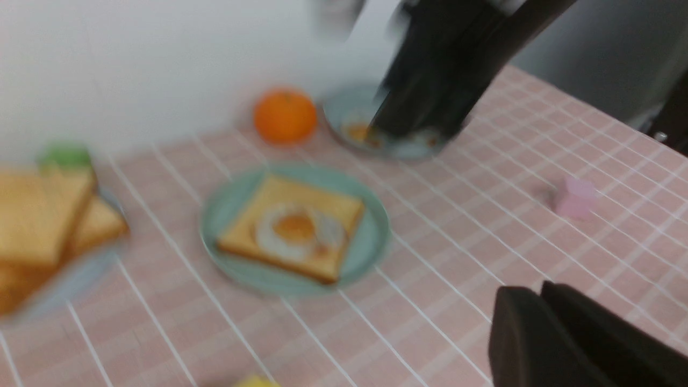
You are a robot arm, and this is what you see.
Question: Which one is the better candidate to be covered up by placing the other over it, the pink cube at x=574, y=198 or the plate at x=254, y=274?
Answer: the pink cube

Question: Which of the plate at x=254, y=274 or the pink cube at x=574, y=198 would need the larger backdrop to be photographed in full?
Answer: the plate

